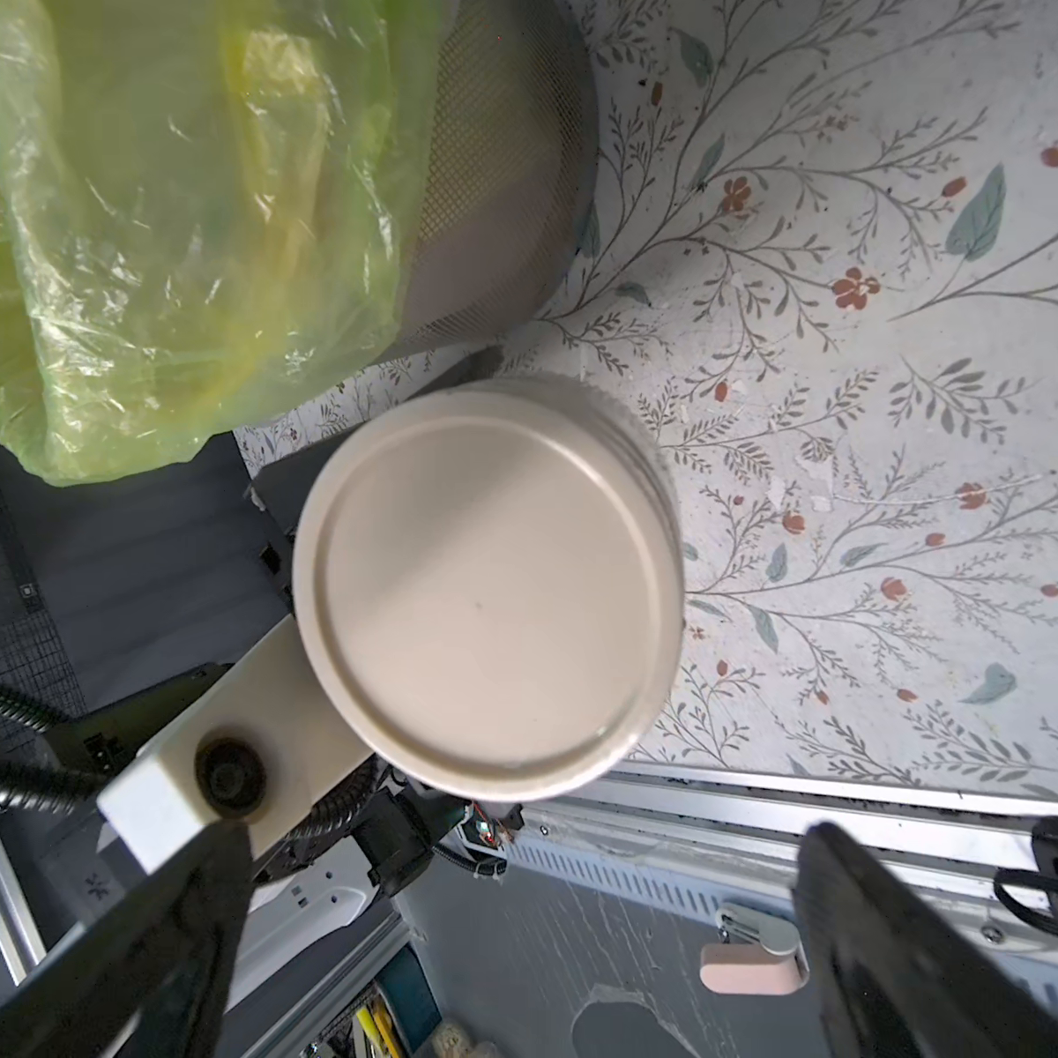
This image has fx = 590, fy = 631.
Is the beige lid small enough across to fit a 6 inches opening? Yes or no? yes
